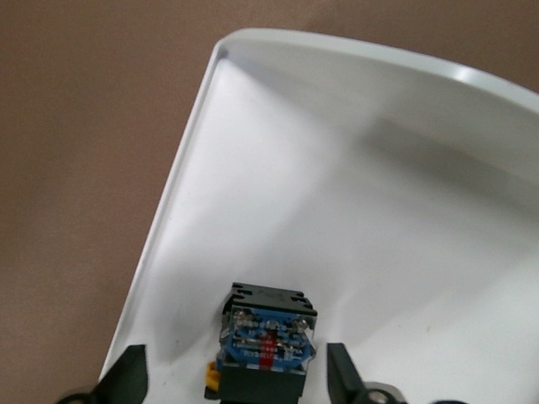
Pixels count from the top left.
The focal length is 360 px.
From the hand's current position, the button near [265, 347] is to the right.
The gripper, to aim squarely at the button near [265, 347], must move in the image up.
